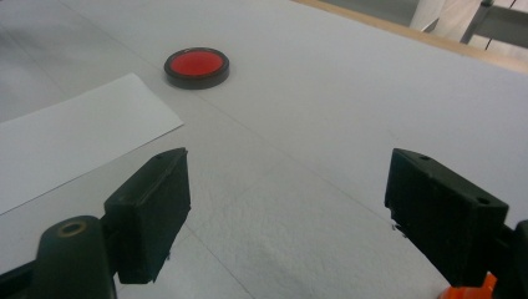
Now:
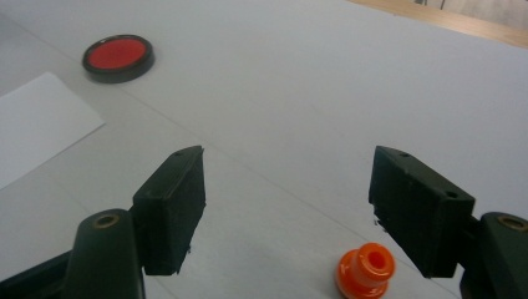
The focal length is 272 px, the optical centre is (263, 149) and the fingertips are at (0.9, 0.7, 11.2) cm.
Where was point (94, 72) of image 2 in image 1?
[174, 77]
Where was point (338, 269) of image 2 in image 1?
out of view
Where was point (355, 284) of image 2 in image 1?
out of view
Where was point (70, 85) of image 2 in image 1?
[151, 87]
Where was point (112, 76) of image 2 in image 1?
[191, 83]
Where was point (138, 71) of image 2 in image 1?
[215, 81]
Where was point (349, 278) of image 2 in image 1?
out of view
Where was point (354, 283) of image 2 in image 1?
out of view
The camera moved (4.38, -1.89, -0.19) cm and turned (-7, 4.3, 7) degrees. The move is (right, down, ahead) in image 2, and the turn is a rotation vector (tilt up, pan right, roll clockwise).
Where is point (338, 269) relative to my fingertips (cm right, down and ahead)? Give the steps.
Same point in image 1: out of view, so can't triangulate
Depth by eye ≈ 14.7 cm
Right of the camera = (x - centre x) · depth / focal length = (338 - 263) · 14.7 / 272 = 4.1 cm
Down from the camera = (y - centre y) · depth / focal length = (269 - 149) · 14.7 / 272 = 6.5 cm
Offset = (right, down, depth) - fingertips = (4.1, 6.5, 14.7) - (0.9, 0.7, 11.2) = (3.2, 5.8, 3.5) cm
If I closed now, would that point be between the fingertips? no
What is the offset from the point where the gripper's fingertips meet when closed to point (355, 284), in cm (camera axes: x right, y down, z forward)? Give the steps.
Same point in image 1: out of view, so can't triangulate
Depth by eye ≈ 13.7 cm
Right of the camera = (x - centre x) · depth / focal length = (355 - 263) · 13.7 / 272 = 4.6 cm
Down from the camera = (y - centre y) · depth / focal length = (284 - 149) · 13.7 / 272 = 6.8 cm
Offset = (right, down, depth) - fingertips = (4.6, 6.8, 13.7) - (0.9, 0.7, 11.2) = (3.7, 6.1, 2.5) cm
If I closed now, would that point be between the fingertips? no
